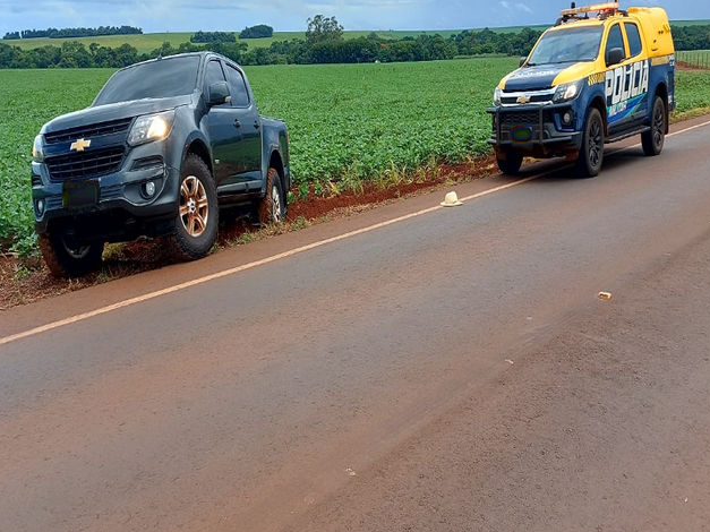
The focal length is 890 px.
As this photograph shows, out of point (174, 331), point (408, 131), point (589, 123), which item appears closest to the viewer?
point (174, 331)

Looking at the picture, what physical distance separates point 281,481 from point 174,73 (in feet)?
22.5

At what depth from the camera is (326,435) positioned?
15.1ft

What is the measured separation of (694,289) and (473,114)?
20.4 metres

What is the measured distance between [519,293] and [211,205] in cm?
366

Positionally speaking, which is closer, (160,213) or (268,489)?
(268,489)

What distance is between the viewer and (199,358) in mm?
5943

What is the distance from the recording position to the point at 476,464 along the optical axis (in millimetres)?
4211

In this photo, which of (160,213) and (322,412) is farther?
(160,213)

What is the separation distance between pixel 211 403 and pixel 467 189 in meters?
8.99

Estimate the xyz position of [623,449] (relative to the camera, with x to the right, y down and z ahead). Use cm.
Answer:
(130, 89, 432)

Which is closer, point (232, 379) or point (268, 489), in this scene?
point (268, 489)

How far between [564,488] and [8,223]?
8628 millimetres

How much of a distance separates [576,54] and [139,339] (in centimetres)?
1047

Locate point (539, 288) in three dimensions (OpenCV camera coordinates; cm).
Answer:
(151, 18, 729)

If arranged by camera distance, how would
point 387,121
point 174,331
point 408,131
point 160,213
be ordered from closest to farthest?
1. point 174,331
2. point 160,213
3. point 408,131
4. point 387,121

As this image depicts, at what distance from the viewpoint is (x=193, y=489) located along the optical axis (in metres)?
4.08

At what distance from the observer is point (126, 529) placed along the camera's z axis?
3.75 meters

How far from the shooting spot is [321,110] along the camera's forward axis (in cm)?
3705

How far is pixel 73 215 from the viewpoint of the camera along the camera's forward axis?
834 cm

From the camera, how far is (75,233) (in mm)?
8557

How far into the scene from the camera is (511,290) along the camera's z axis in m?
7.27

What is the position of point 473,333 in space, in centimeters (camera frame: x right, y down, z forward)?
(83, 47, 617)
